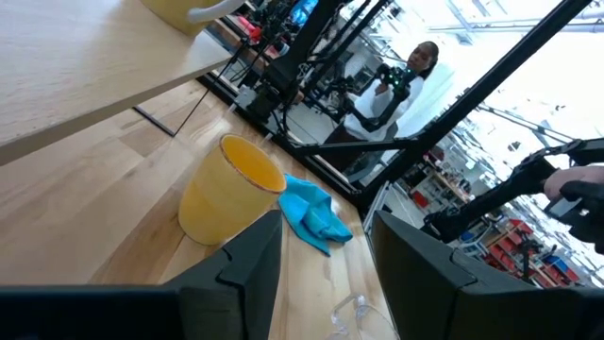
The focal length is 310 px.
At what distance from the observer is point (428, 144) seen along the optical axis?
0.78 metres

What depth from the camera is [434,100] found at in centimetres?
358.1

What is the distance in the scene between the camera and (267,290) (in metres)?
0.08

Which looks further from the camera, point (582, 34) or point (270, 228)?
point (582, 34)

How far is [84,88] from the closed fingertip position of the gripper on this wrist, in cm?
13.2

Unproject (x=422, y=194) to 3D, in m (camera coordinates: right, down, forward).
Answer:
(1.609, 0.297, 4.159)

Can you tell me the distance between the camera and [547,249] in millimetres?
3347

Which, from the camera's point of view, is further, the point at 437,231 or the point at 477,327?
the point at 437,231

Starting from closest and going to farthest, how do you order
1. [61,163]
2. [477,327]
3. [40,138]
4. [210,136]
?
[477,327]
[40,138]
[61,163]
[210,136]

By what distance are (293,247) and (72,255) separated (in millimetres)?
284

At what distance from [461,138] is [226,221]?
4.35m

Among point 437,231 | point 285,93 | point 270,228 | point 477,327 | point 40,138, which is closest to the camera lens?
point 477,327

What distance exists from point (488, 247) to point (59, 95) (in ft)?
14.08

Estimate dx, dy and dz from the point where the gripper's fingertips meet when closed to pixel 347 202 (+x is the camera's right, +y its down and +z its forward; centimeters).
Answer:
(10.7, 6.2, 71.5)

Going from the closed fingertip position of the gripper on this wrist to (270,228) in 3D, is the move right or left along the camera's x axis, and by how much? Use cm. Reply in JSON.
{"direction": "left", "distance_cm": 2.0}

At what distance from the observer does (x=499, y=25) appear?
3680 millimetres

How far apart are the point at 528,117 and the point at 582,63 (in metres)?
0.75

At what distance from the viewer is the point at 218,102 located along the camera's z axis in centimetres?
70.8

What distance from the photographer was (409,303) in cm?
7.8

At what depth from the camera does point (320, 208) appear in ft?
1.87

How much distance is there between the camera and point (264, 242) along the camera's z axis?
0.258ft

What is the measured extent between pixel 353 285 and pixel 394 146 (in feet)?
1.36

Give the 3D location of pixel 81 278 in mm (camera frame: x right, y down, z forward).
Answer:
(-167, 79, 226)

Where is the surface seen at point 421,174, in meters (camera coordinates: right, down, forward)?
(1.615, 0.027, 4.209)

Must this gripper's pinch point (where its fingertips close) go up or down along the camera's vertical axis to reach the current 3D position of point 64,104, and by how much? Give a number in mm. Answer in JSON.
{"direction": "up", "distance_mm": 47}

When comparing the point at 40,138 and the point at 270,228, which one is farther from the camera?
the point at 40,138

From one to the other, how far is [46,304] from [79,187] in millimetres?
308
